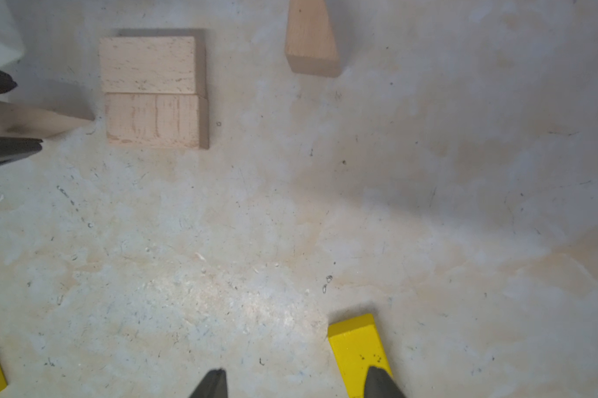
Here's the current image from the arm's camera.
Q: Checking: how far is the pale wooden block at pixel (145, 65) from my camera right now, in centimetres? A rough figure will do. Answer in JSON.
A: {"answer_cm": 17}
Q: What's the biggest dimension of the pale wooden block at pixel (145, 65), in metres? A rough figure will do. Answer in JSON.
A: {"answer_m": 0.06}
